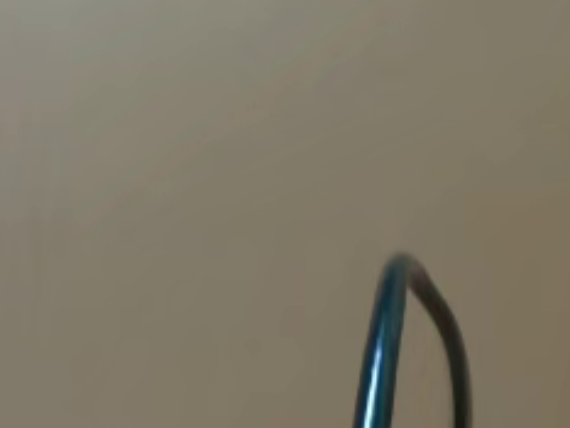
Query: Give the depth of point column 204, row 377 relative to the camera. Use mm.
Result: 488
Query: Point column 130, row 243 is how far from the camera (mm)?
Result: 461
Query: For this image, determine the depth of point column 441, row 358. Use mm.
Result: 495
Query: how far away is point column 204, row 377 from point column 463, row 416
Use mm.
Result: 168
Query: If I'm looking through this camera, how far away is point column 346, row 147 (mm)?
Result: 451
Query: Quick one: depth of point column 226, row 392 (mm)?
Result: 492
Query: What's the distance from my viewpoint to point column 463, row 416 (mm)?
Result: 505
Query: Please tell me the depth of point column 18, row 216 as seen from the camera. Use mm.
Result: 452
